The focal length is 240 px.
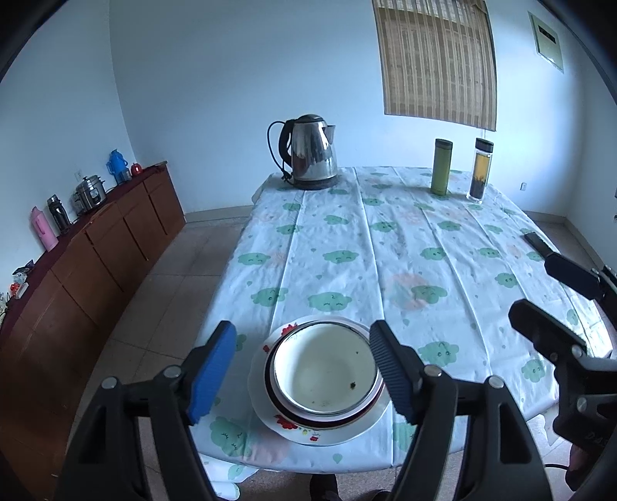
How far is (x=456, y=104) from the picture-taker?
1.394 metres

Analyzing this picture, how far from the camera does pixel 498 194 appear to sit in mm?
663

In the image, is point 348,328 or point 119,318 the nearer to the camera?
point 348,328

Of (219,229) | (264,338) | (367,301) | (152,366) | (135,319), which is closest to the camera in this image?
(264,338)

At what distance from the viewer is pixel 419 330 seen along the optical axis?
0.329 m

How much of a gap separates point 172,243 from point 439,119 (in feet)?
9.330

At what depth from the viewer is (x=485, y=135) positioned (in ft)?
4.896

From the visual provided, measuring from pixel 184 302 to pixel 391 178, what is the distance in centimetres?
150.8

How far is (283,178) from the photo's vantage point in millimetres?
839

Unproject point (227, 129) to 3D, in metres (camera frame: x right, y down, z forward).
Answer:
(-0.678, -1.219, 1.818)

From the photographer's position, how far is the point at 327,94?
155.7 cm

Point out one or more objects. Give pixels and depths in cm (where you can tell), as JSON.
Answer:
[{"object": "wooden sideboard", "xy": [96, 247]}, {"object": "white bowl", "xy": [326, 372], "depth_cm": 26.2}, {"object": "green flask", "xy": [440, 167], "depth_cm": 61.5}, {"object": "table", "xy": [386, 247], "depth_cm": 49.5}, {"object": "floral plate", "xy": [270, 418], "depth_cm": 22.3}, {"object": "glass tea bottle", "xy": [479, 170]}]

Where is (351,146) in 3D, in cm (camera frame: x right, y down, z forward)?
(42.7, -102.0, 184.4)

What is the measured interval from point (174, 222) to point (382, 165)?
2.193 metres

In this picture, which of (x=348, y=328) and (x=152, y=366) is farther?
(x=152, y=366)

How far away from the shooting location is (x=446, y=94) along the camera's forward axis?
1.359 m

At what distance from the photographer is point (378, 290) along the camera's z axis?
0.405 m

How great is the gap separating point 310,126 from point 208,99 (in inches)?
65.18
